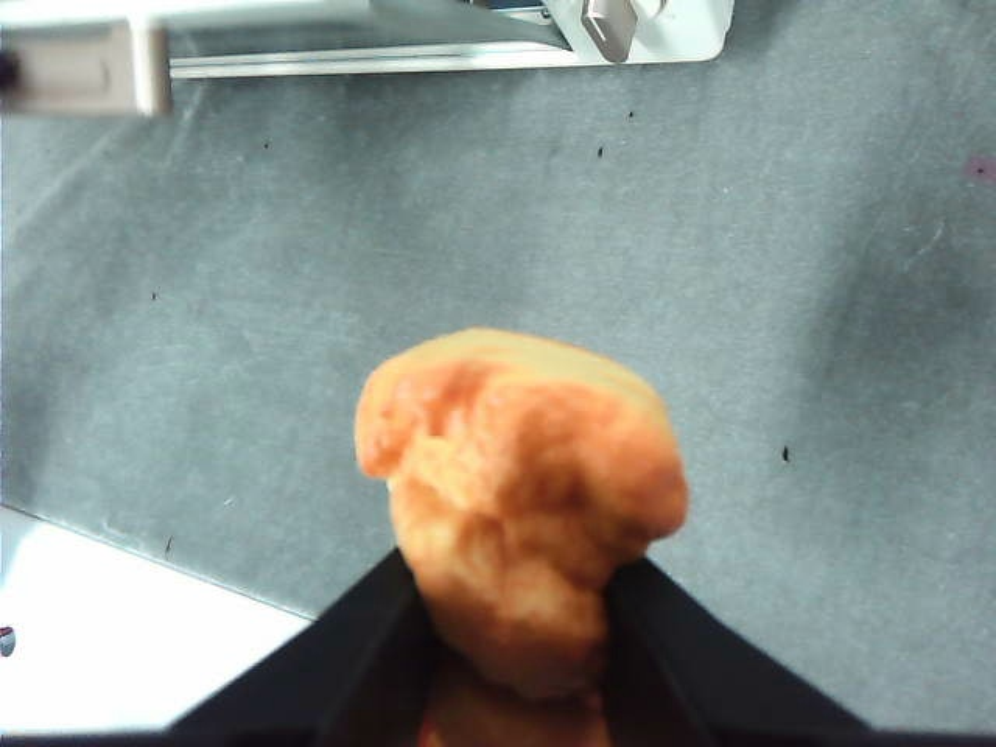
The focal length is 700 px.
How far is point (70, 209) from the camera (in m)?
0.506
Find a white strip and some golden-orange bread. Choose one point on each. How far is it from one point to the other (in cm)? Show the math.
White strip: pixel (94, 640), depth ≈ 43.3 cm
Golden-orange bread: pixel (520, 469), depth ≈ 8.7 cm
Difference across the image ≈ 30.0 cm
Depth difference = 43.3 - 8.7 = 34.6 cm
Straight-line distance = √(difference across the image² + depth difference²) = √(30.0² + 34.6²) = 45.8 cm
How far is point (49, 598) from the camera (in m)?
0.455
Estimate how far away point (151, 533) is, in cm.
42.8
